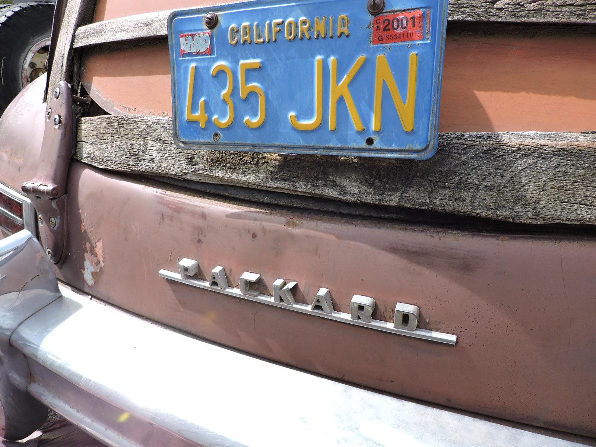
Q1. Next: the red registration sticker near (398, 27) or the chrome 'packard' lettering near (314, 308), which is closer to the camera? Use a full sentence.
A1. In this photo, of the red registration sticker near (398, 27) and the chrome 'packard' lettering near (314, 308), the one closer to the camera is the red registration sticker.

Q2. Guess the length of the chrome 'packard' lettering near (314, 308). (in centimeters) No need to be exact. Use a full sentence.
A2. Lengthwise, the chrome 'packard' lettering near (314, 308) comes in at around 36 centimeters.

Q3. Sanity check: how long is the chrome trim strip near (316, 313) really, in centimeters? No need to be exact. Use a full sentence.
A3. In the real world, the longest dimension of the chrome trim strip near (316, 313) is about 35 centimeters.

